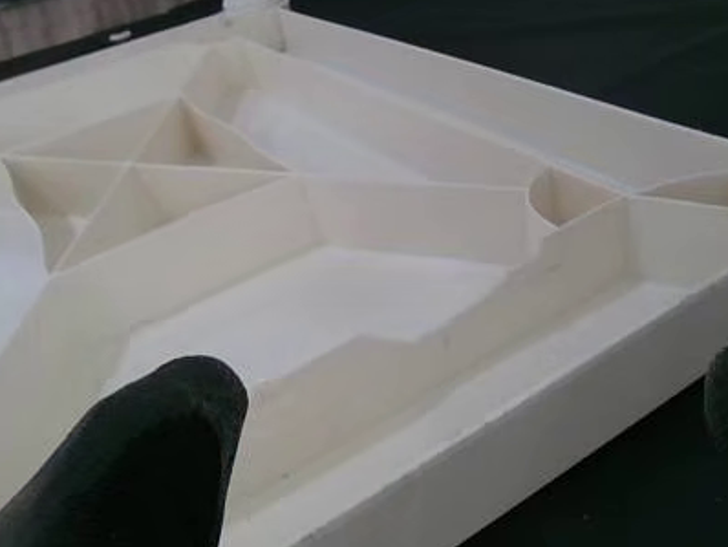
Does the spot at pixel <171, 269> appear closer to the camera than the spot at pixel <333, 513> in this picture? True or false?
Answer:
False
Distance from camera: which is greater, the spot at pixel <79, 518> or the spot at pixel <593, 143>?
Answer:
spot at pixel <593, 143>
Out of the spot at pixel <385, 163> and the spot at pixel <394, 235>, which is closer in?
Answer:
spot at pixel <394, 235>
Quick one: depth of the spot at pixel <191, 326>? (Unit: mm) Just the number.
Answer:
293
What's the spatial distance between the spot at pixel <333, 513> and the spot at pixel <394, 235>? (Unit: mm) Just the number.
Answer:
155
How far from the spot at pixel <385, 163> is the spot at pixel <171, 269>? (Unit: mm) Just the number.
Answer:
128
